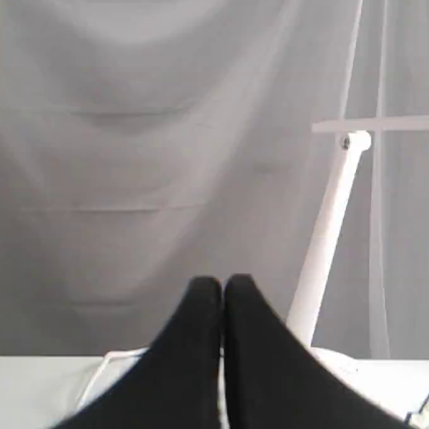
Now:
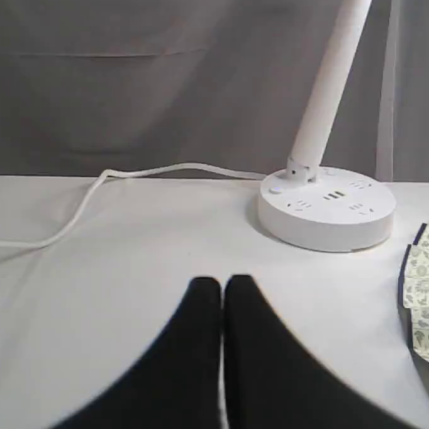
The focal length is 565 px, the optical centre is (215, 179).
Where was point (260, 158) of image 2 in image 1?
hidden
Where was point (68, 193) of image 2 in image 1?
[71, 377]
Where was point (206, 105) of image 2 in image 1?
[204, 257]
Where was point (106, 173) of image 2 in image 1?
[110, 355]
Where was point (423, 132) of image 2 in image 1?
[412, 289]
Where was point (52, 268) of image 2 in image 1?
out of view
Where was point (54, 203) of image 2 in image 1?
[58, 388]
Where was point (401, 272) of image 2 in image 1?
out of view
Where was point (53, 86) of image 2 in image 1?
[59, 239]
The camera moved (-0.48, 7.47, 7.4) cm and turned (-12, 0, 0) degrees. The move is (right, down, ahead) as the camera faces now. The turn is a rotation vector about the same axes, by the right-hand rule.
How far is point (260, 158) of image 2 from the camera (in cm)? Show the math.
Same point in image 1: hidden, so can't triangulate
Depth by eye ≈ 140.0 cm
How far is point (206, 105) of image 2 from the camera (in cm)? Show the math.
Same point in image 1: (204, 257)
Lens distortion: small
Corrected for the turn = (204, 257) rotated by (12, 0, 0) degrees = (204, 138)
Disparity in y = 138 − 105 = 33 px
Pixels from centre = 138 − 179 = -41 px
Depth = (focal length × move down − pixels from centre × move ahead) / disparity = (565 × 7.47 − (-41) × 7.4) / 33 = (4220.55 − (-303.4)) / 33 = 4523.95 / 33 = 137.1 cm
